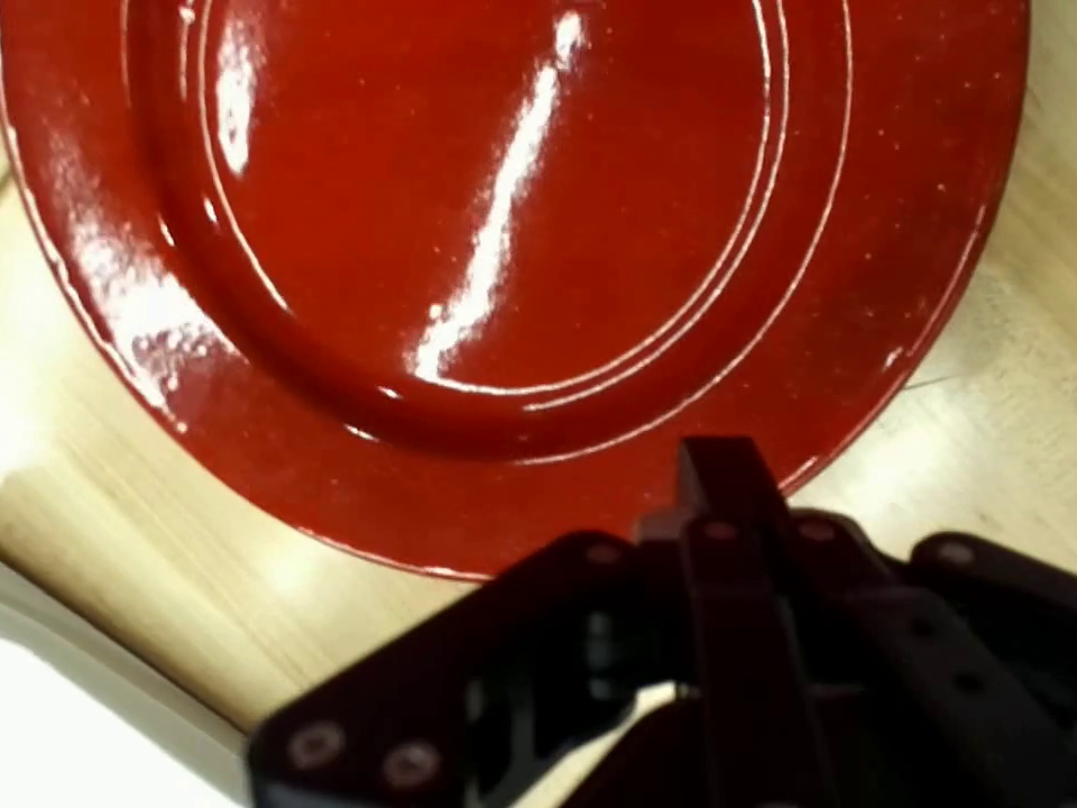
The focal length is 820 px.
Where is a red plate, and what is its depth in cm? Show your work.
Position in the image: (475, 242)
Edges: (63, 288), (962, 288)
Apparent span = 962 − 63 = 899 px
True span ≈ 24.3 cm
Depth = focal length × true span / apparent span = 820 × 24.3 / 899 = 22.2 cm
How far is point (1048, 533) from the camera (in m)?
0.22
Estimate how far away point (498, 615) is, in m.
0.10
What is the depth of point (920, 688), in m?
0.09
